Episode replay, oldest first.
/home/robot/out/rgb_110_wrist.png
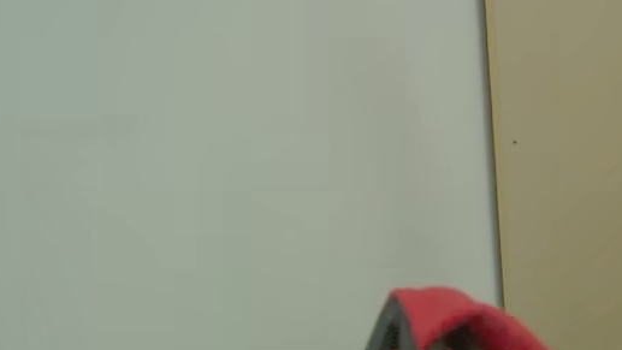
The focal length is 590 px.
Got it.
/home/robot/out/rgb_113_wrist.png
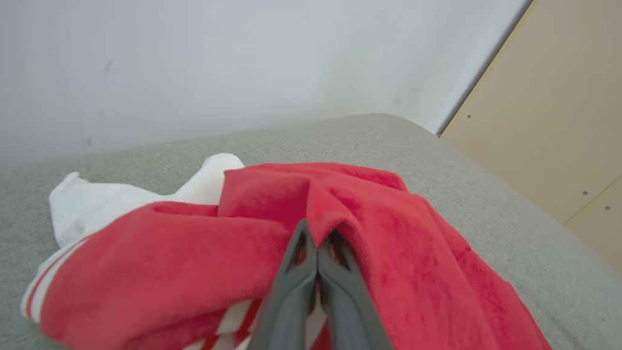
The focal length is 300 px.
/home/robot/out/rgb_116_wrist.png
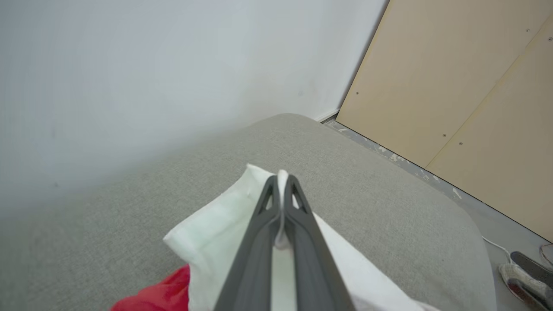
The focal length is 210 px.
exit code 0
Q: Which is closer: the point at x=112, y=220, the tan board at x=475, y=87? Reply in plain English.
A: Between the point at x=112, y=220 and the tan board at x=475, y=87, the lens is nearest to the point at x=112, y=220.
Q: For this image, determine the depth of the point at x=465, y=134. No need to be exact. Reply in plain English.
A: The picture puts the point at x=465, y=134 at a depth of 906 millimetres.
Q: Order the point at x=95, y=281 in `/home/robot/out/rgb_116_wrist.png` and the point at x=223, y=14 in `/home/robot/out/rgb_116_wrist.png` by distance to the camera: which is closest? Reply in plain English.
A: Between the point at x=95, y=281 in `/home/robot/out/rgb_116_wrist.png` and the point at x=223, y=14 in `/home/robot/out/rgb_116_wrist.png`, the one that comes first in depth is the point at x=95, y=281 in `/home/robot/out/rgb_116_wrist.png`.
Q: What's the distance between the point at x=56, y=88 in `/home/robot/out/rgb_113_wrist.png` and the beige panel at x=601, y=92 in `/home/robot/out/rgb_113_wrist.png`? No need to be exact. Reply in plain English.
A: The distance of the point at x=56, y=88 in `/home/robot/out/rgb_113_wrist.png` from the beige panel at x=601, y=92 in `/home/robot/out/rgb_113_wrist.png` is about 1271 millimetres.
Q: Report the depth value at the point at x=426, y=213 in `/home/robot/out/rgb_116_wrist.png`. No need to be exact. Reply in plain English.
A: In camera coordinates, the point at x=426, y=213 in `/home/robot/out/rgb_116_wrist.png` has a depth of 361 millimetres.
